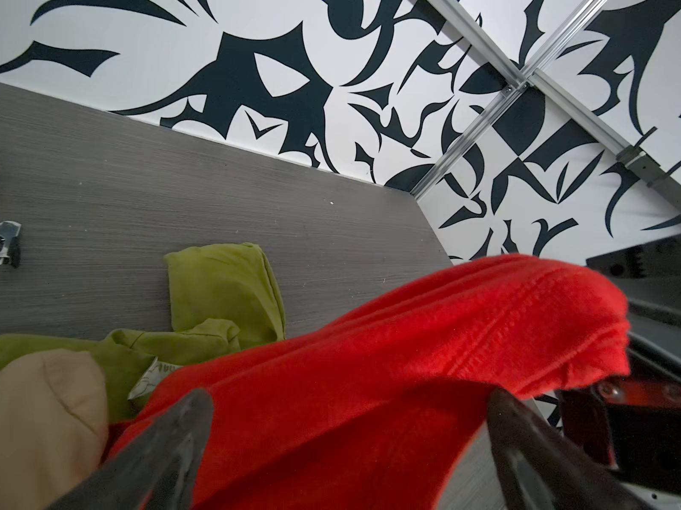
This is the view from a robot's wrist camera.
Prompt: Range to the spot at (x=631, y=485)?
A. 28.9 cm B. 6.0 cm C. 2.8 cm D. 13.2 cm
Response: D.

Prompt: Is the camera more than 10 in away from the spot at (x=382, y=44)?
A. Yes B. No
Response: A.

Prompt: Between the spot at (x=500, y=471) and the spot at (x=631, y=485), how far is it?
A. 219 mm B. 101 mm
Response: B.

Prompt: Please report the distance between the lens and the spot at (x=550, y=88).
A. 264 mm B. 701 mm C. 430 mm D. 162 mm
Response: B.

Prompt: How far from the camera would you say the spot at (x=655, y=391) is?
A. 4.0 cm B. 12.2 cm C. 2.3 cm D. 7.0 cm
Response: B.

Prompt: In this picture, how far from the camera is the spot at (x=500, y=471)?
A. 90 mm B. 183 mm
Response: A.

